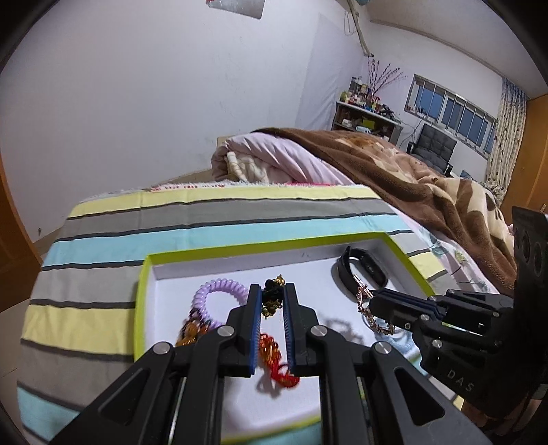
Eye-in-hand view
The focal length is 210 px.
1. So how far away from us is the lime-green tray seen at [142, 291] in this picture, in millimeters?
137 millimeters
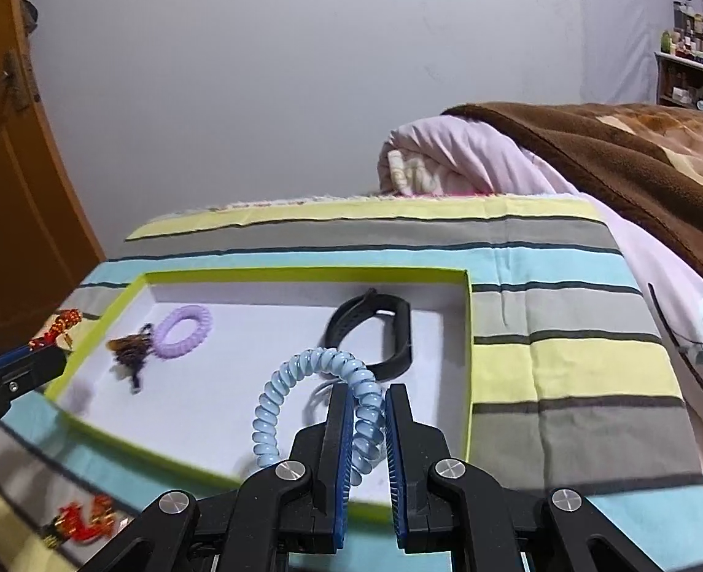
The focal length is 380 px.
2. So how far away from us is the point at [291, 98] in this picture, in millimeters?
1149 millimeters
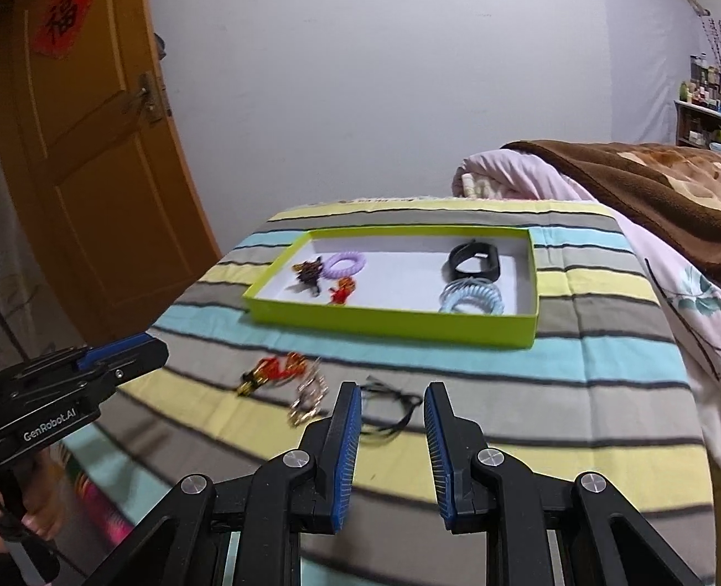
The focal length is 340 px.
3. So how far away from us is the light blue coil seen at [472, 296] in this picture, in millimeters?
306 millimeters
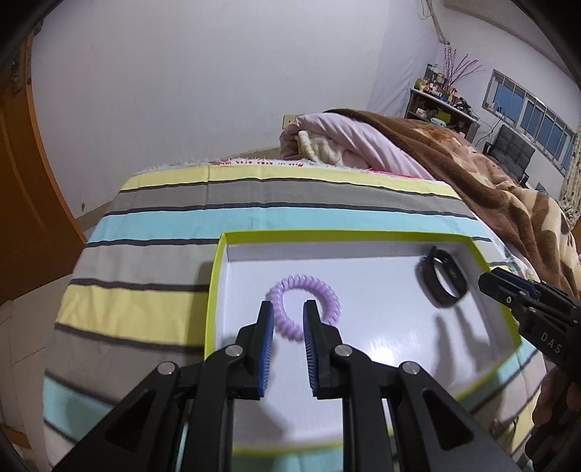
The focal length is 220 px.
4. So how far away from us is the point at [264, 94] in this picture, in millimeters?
1002 millimeters
